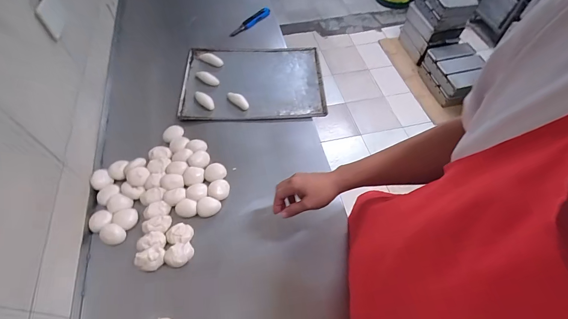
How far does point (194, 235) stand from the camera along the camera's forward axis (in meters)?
0.69

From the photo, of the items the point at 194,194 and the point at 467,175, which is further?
the point at 194,194

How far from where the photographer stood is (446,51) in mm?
2109

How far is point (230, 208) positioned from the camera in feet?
2.38

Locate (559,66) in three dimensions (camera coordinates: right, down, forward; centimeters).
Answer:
(20.0, -6.8, 21.2)

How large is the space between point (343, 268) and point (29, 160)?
0.69 m

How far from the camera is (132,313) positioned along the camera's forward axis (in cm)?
67.0

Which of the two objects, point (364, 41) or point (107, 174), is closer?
point (107, 174)

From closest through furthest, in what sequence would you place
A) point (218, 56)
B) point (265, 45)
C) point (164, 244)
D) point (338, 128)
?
point (164, 244) → point (218, 56) → point (338, 128) → point (265, 45)

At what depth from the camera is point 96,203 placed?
726 millimetres

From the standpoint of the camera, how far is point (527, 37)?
0.24 meters

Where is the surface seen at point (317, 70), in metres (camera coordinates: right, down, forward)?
(0.118, -0.310, 1.012)

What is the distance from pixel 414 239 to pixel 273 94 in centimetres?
72.2

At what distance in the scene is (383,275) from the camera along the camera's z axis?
347mm

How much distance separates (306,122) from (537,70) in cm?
67.6

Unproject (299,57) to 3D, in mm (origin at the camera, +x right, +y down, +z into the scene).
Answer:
(54, -361, 1027)

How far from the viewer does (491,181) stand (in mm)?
222

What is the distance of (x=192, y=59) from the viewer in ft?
3.37

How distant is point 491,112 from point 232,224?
57.3cm

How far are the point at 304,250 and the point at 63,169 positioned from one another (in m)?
0.57

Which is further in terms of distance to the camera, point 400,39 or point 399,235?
point 400,39

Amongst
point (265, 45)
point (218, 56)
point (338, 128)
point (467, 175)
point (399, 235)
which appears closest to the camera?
point (467, 175)

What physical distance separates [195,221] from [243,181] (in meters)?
0.16
